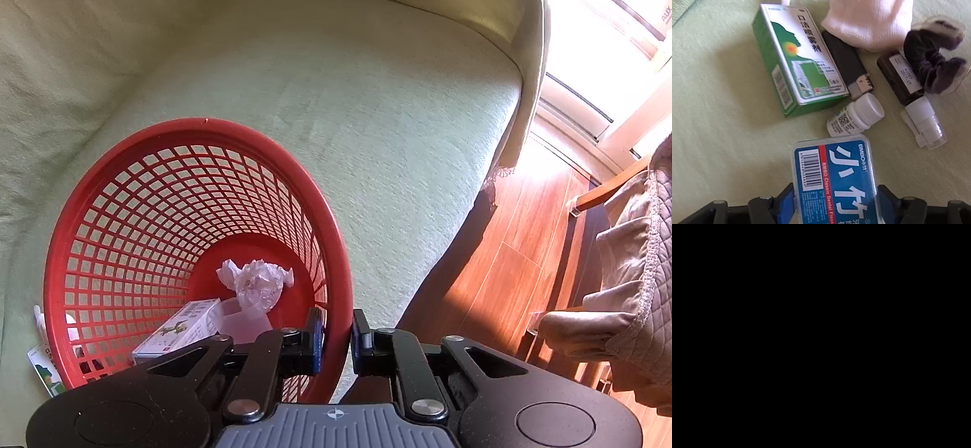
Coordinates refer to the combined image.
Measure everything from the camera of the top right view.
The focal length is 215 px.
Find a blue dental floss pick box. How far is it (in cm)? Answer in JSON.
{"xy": [838, 190], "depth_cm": 12.6}
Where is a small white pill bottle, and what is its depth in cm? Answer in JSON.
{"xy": [855, 119], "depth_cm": 17.1}
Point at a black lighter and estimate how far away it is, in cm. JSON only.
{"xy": [848, 63], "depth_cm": 19.2}
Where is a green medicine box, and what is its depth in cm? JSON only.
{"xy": [798, 58], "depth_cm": 17.9}
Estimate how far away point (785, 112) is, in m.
0.186
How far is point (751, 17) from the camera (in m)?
0.218
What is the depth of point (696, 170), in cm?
18.3
